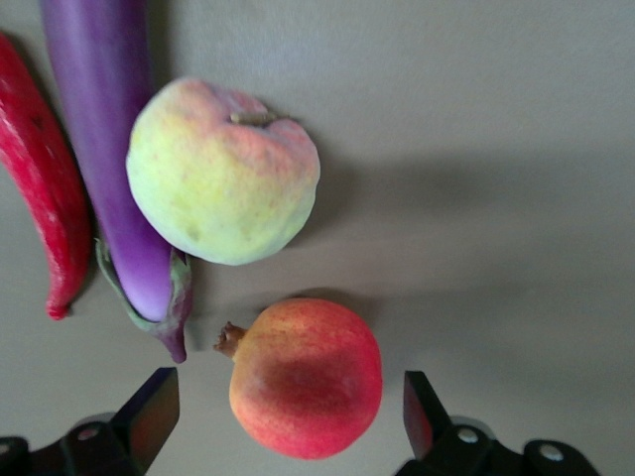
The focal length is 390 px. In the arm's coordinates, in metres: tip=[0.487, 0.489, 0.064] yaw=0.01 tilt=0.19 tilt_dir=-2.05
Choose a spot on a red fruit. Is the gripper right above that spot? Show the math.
Red fruit: pixel (306, 377)
Where the gripper would land: (294, 379)
Offset right in the picture ≈ 0.005 m
Offset up in the picture ≈ 0.002 m
Picture right, in the arm's axes = (cos(yaw), sin(yaw)) = (cos(0.01), sin(0.01)) = (1.000, 0.010)
Picture up, in the arm's axes = (-sin(yaw), cos(yaw)) = (-0.010, 1.000)
Move = offset right × picture right + offset up × picture up = 0.005 × (1.000, 0.010) + 0.002 × (-0.010, 1.000) = (0.005, 0.002) m
New position = tip + move = (0.487, 0.489) + (0.005, 0.002) = (0.492, 0.491) m
Length of the move = √(0.005² + 0.002²) = 0.005 m
Lined up (within 0.02 m)? 0.005 < 0.02, so yes
